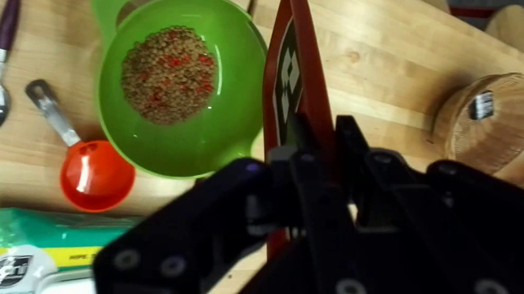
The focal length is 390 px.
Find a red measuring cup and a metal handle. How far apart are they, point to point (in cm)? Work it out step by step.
Red measuring cup: at (96, 172), depth ≈ 42.7 cm
Metal handle: at (37, 90), depth ≈ 39.2 cm
Offset across the image ≈ 10.0 cm
Depth offset = 42.7 − 39.2 = 3.5 cm
Total distance = √(offset across the image² + depth offset²) = √(10.0² + 3.5²) = 10.6 cm
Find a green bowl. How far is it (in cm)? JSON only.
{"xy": [181, 151], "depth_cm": 44.5}
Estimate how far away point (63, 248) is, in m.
0.392
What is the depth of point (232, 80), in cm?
47.1
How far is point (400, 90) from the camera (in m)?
0.646
